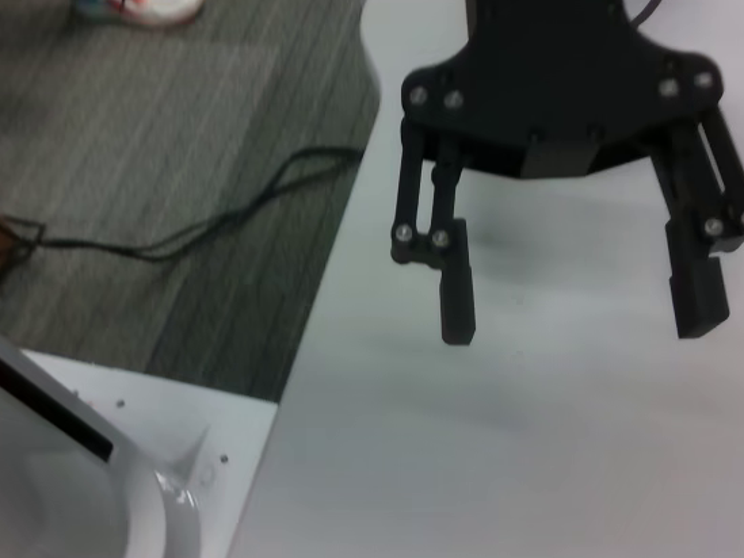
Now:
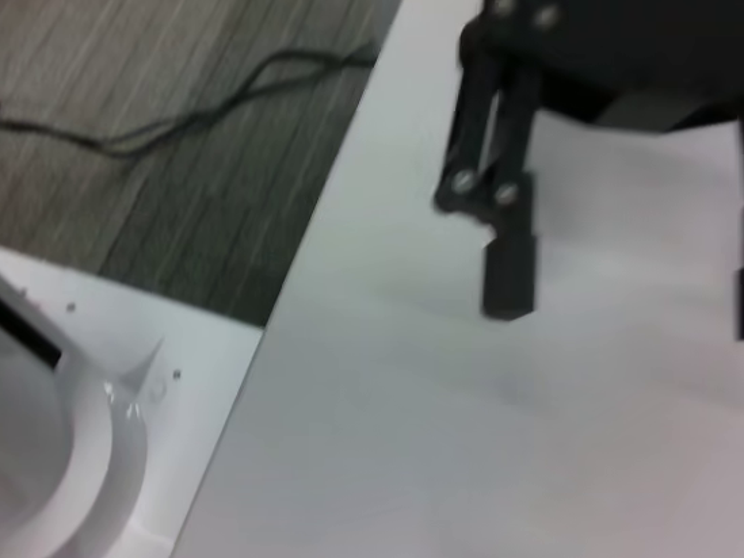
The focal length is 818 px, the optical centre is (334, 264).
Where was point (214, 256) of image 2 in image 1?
[253, 346]
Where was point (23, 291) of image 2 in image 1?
[75, 393]
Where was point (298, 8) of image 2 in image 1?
[314, 108]
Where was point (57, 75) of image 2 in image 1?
[97, 193]
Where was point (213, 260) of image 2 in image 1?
[252, 350]
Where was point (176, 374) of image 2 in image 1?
[224, 459]
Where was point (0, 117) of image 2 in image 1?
[46, 236]
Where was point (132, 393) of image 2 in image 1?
[182, 480]
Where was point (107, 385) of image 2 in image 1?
[159, 474]
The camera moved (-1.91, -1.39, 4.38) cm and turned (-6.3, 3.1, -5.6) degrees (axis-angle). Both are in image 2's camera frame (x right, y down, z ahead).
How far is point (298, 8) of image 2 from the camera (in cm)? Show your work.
Same point in image 1: (314, 108)
Lens distortion: small
With the camera's turn undone = (314, 108) rotated by (6.3, -3.1, 5.6) degrees = (289, 9)
Parallax in x = 289 - 298 = -9 px, too small to triangulate
Depth by eye ≈ 127.5 cm
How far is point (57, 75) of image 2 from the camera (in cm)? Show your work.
Same point in image 1: (97, 193)
Lens distortion: small
With the camera's turn undone = (97, 193) rotated by (6.3, -3.1, 5.6) degrees = (56, 73)
Parallax in y = 73 - 75 = -2 px, too small to triangulate
Depth by eye ≈ 126.9 cm
